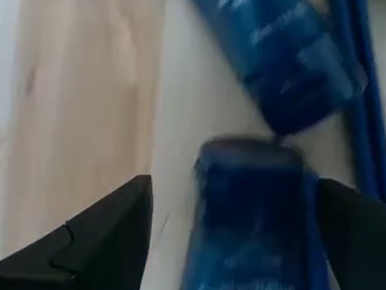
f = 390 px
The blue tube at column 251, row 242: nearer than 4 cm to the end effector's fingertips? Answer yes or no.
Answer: Yes
